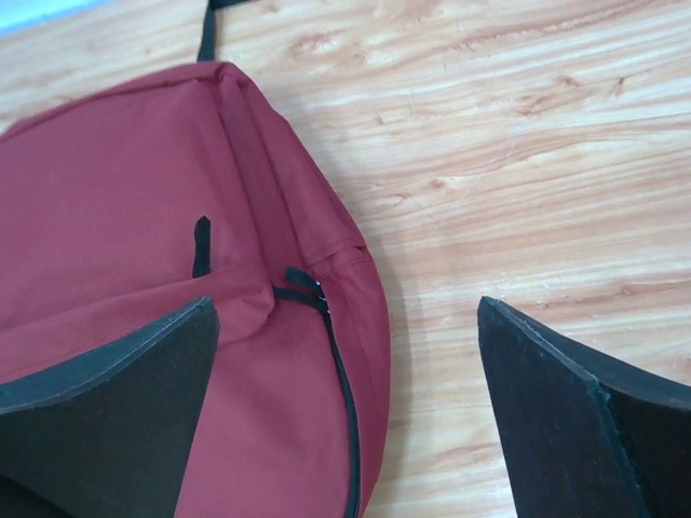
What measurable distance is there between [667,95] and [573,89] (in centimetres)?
6.9

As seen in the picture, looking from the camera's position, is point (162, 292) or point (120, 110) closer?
point (162, 292)

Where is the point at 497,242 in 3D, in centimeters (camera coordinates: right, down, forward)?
(11.7, -1.3, 35.5)

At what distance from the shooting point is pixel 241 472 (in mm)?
291

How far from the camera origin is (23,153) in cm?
35.1

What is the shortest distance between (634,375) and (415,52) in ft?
1.334

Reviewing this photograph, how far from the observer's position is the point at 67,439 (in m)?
0.072

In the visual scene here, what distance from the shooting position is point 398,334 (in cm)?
35.0

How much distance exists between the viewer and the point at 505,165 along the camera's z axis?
373 mm

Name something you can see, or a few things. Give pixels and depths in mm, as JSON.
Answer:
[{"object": "black zipper", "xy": [352, 427], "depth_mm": 290}]

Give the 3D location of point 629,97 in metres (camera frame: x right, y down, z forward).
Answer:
(0.229, -0.130, 0.367)

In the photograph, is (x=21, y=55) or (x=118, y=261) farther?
(x=21, y=55)

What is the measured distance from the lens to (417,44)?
1.419 ft

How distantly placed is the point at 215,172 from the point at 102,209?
0.081 meters

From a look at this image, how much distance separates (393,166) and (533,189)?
115 mm

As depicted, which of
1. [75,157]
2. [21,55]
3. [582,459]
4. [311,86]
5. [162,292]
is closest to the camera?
[582,459]

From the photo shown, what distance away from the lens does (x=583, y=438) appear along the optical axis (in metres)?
0.082

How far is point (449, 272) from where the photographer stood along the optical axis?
0.356 meters
